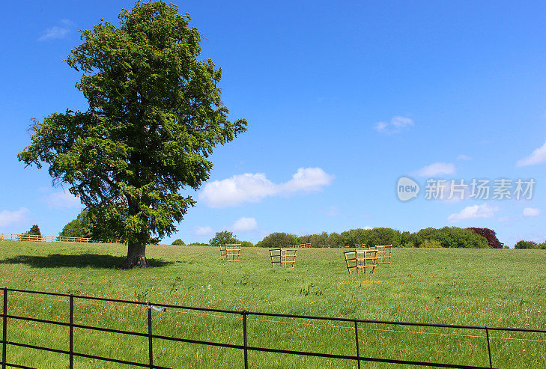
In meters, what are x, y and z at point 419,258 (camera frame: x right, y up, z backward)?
(15.54, -7.91, -41.71)

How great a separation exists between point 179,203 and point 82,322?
1621cm

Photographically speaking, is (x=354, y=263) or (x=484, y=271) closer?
(x=484, y=271)

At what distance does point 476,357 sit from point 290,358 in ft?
15.9

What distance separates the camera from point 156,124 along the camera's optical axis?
30.9 metres

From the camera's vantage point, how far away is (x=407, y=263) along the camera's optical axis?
38.1 m

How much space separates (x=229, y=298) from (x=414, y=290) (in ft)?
30.4

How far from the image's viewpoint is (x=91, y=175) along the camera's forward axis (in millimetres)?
28067

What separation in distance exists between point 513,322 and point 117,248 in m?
53.5

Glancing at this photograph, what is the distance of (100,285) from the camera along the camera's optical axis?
21254mm

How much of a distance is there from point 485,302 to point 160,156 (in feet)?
74.0

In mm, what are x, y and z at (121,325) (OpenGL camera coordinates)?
(-5451, -5072, -13804)

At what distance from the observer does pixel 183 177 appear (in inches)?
1269

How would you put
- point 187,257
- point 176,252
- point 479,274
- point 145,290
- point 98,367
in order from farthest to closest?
point 176,252
point 187,257
point 479,274
point 145,290
point 98,367

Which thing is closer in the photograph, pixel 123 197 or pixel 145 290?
pixel 145 290

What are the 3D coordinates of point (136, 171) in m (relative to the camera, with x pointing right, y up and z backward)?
(-11.00, 1.08, -31.08)

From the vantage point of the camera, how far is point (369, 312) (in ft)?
47.0

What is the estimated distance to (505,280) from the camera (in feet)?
73.6

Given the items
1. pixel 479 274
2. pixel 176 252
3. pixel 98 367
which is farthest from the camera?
pixel 176 252

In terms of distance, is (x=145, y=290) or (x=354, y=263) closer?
(x=145, y=290)

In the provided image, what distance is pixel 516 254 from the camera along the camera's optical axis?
44.6m

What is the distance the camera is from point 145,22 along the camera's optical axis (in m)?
32.3

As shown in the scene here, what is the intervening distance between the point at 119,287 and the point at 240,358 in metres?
12.9
